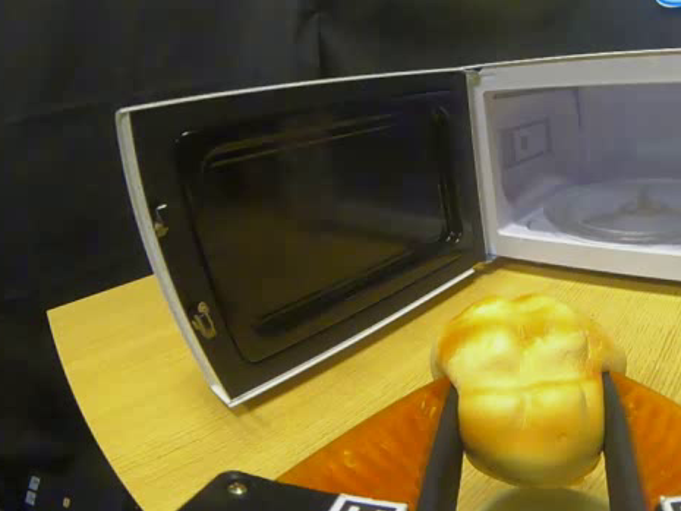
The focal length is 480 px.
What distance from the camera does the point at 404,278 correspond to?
0.432 m

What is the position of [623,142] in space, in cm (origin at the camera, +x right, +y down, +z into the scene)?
(37.8, -17.5, 55.1)

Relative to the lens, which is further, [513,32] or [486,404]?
[513,32]

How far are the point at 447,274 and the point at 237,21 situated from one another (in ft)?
2.867

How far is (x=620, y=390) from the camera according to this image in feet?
0.381

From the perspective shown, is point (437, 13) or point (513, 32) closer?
point (513, 32)

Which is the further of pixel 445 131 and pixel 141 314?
pixel 141 314

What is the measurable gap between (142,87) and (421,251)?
2.584 ft

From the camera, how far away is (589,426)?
0.361 feet

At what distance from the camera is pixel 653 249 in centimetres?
36.4

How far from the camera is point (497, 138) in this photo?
0.468 m

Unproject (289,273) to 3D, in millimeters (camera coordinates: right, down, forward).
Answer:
(-39, 15, 356)

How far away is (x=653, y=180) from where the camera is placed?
51.0 centimetres

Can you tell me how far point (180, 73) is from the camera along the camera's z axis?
0.942m

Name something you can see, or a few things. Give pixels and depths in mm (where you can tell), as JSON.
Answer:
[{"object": "glass turntable", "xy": [646, 210]}, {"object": "bread roll", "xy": [525, 384], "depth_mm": 125}]

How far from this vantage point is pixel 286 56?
1.064 m

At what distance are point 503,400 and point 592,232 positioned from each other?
1.231ft

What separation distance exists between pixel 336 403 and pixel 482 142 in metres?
0.319
